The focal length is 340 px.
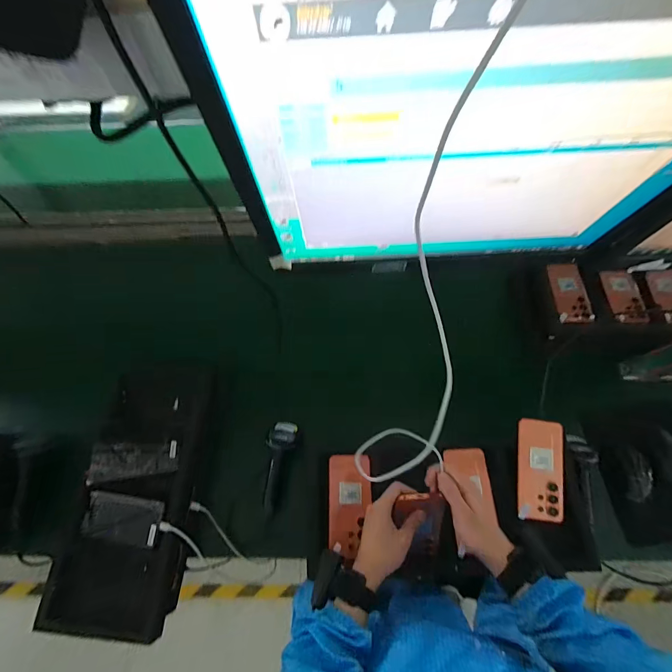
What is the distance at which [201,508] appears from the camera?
66.8 cm

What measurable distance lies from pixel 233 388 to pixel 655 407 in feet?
2.975

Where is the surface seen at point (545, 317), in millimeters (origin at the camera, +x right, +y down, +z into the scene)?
(497, -43, 806)

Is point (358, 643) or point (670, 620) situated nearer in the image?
point (358, 643)

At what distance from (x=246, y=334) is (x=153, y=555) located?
46.6 centimetres

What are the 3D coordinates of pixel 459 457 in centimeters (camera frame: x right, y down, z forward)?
(23.6, 23.1, 64.8)

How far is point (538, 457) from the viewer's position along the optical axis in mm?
619

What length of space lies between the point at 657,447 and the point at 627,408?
0.279 ft

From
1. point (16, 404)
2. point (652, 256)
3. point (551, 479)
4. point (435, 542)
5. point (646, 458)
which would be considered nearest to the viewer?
point (652, 256)

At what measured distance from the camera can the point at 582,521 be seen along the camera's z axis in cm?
57.7

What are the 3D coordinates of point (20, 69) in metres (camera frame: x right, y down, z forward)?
(-0.217, -0.184, 0.234)

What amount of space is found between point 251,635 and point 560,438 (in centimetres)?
129.2

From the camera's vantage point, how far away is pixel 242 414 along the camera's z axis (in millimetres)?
800

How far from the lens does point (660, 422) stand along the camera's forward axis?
0.690 metres

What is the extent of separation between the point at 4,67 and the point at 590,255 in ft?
1.775

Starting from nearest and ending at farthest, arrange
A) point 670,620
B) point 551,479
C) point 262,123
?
point 262,123, point 551,479, point 670,620

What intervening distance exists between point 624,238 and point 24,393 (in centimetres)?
112.0

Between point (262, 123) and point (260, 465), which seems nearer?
point (262, 123)

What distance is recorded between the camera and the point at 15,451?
74.8cm

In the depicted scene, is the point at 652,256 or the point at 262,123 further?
the point at 652,256

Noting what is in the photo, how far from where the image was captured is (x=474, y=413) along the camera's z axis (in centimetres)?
68.4

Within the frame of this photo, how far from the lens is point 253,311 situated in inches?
32.52

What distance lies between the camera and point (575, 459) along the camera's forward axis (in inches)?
24.79
